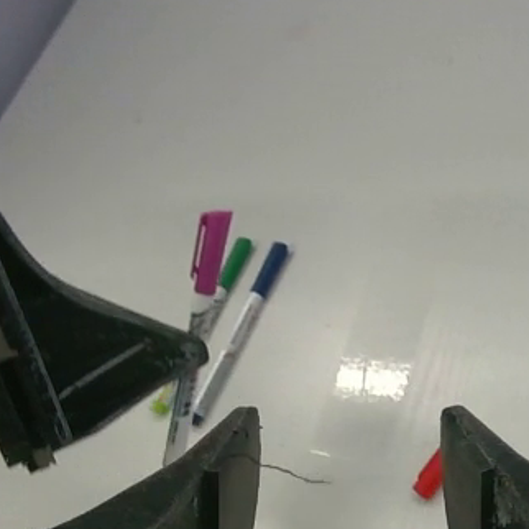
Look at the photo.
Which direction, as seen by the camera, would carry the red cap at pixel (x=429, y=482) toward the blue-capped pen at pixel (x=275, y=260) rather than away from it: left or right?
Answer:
Left.
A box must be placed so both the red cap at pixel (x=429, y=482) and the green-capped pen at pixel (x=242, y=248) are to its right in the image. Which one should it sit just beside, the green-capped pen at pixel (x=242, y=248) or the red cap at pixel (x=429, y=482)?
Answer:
The green-capped pen.
